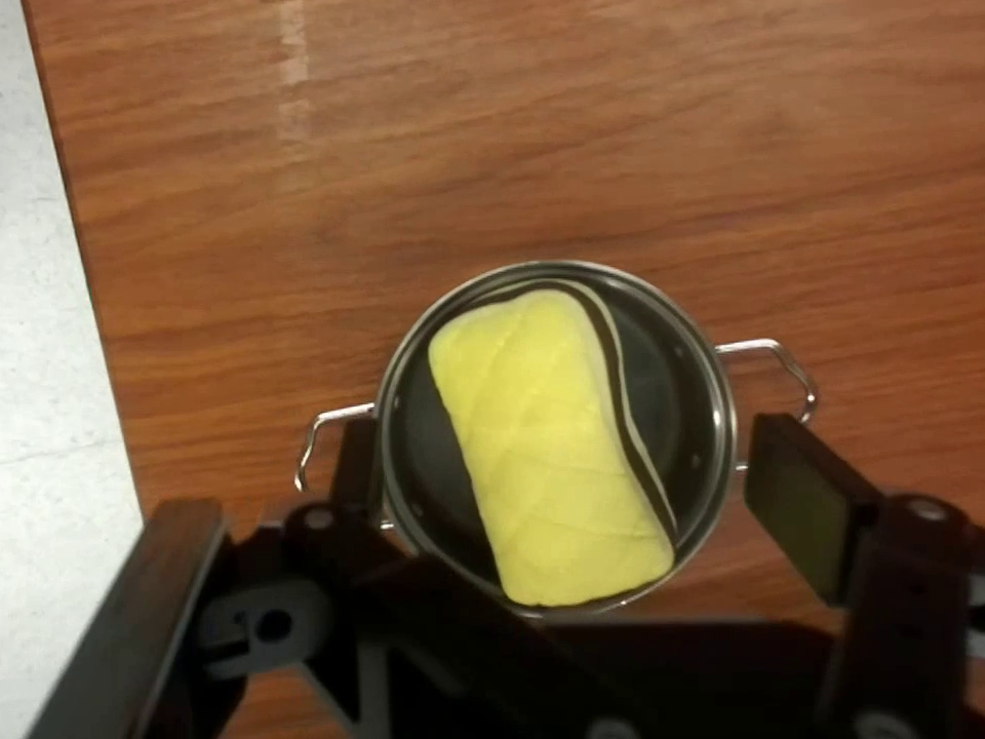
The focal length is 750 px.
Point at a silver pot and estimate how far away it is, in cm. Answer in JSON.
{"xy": [679, 393], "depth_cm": 20.4}
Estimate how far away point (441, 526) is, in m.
0.209
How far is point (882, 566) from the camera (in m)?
0.098
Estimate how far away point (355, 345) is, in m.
0.229
